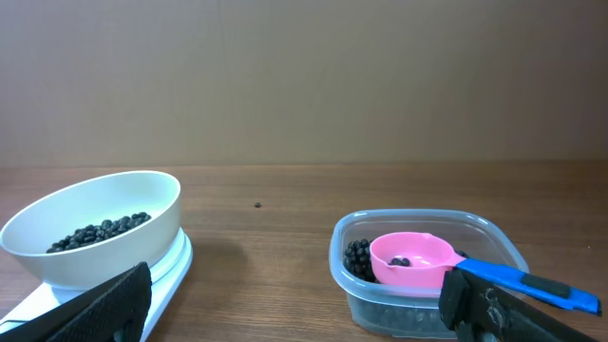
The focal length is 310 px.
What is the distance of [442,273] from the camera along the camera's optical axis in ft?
0.828

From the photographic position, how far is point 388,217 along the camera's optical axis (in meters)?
0.326

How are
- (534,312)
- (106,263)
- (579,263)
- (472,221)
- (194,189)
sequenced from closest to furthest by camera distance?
(534,312) < (106,263) < (472,221) < (579,263) < (194,189)

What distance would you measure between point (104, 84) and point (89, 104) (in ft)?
0.209

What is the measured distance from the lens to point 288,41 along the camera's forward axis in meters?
0.545

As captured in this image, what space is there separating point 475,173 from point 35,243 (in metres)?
0.642

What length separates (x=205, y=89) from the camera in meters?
0.601

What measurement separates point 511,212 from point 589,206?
0.111 meters

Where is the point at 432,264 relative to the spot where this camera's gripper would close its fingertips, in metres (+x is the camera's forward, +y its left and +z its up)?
(0.199, -0.126, -0.055)

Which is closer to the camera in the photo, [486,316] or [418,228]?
[486,316]

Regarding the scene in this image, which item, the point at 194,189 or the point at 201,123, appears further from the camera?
the point at 201,123

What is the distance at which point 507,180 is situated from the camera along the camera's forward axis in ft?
1.715

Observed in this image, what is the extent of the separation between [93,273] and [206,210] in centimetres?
22.9

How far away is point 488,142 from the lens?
22.87 inches

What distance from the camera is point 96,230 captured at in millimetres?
359

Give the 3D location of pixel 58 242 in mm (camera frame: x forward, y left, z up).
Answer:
(344, 273, -82)

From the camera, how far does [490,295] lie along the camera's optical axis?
0.074 metres

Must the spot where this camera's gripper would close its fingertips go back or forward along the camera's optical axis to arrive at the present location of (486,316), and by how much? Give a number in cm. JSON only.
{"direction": "back", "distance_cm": 2.0}

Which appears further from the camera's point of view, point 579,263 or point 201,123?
point 201,123

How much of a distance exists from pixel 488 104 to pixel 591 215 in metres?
0.231

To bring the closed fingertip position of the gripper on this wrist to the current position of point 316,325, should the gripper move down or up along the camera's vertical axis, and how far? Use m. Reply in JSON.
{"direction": "down", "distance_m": 0.113}

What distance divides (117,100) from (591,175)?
0.892 m

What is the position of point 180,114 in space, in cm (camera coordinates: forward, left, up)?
(63.1, 24.8, 11.5)

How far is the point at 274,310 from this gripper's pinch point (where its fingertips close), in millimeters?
244

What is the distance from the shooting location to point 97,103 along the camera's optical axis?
642mm

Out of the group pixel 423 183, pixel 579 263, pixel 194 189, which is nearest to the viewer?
pixel 579 263

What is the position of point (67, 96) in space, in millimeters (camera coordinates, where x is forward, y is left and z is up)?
(643, 492, 156)
